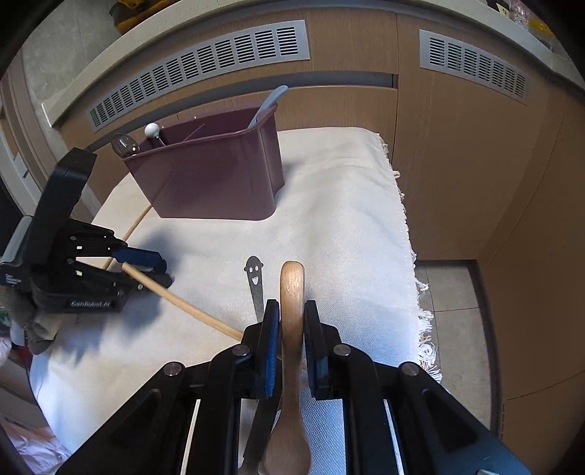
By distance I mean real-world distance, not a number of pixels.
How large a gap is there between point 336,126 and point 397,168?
15.7 centimetres

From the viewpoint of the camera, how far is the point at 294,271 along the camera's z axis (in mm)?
106

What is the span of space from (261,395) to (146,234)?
0.283 m

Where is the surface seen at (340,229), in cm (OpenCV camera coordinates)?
(4.5, -1.7, 20.3)

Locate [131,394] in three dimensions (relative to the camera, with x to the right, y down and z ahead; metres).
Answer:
(-0.142, 0.130, 0.130)

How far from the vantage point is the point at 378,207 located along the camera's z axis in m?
0.218

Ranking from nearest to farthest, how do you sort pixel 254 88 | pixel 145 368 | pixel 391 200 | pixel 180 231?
1. pixel 145 368
2. pixel 391 200
3. pixel 180 231
4. pixel 254 88

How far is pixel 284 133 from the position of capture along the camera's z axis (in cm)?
37.6

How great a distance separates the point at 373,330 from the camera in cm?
14.4

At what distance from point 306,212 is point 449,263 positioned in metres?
0.778

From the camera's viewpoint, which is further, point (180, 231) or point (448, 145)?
point (448, 145)

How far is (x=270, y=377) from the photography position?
63 millimetres

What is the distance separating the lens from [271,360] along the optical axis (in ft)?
0.225

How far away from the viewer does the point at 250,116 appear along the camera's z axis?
0.214 metres

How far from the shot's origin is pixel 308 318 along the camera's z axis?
96 millimetres

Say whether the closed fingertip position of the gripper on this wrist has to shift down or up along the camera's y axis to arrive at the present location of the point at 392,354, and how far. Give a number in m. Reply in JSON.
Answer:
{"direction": "down", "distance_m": 0.037}

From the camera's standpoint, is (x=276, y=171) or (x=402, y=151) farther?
(x=402, y=151)

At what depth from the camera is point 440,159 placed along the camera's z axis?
37.4cm

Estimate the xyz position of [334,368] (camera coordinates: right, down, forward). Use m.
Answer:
(0.015, 0.041, 0.069)

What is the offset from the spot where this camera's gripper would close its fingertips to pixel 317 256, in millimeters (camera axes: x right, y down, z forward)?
(21, -29, 64)

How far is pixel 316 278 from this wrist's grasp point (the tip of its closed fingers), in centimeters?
5.6

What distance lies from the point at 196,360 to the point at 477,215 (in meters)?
0.686

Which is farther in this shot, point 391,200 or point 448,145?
point 448,145

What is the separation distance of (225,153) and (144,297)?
0.166 metres

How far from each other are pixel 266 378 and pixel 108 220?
41.8 centimetres

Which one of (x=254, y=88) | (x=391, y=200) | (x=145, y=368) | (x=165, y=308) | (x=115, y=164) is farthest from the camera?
(x=115, y=164)

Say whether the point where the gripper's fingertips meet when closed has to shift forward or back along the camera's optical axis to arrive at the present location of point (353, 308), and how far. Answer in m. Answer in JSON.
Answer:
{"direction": "forward", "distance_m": 0.027}
